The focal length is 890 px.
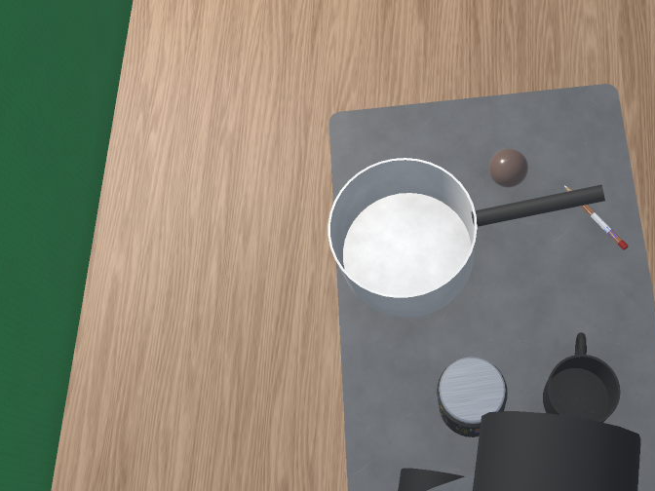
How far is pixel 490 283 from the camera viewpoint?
1.27 meters

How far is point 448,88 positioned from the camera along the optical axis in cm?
138.1

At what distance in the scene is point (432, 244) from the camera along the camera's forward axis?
1297mm

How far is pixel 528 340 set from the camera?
4.049 ft

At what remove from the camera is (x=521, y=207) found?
116.7 centimetres

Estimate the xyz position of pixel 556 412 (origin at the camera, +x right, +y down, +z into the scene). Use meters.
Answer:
(0.291, 0.213, 1.131)

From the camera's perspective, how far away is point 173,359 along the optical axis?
1300 mm

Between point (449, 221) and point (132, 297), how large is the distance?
0.48 meters

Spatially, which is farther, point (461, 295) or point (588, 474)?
point (461, 295)

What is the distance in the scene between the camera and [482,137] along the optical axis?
1.34 meters

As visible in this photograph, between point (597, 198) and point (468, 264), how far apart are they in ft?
0.62

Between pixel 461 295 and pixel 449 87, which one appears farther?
pixel 449 87

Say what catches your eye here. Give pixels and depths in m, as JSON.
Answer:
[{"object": "jar", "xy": [470, 394], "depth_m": 1.099}, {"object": "pot", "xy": [418, 233], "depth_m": 1.305}, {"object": "mug", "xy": [582, 386], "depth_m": 1.199}, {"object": "pencil", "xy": [602, 224], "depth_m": 1.264}]

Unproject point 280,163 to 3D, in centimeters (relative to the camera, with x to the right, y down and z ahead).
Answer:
(-7.3, -12.7, 138.0)

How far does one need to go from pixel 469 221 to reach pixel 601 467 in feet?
2.54

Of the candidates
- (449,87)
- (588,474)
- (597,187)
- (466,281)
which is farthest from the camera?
(449,87)

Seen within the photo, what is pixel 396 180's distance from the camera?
1.29m

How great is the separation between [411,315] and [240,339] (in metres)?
0.25
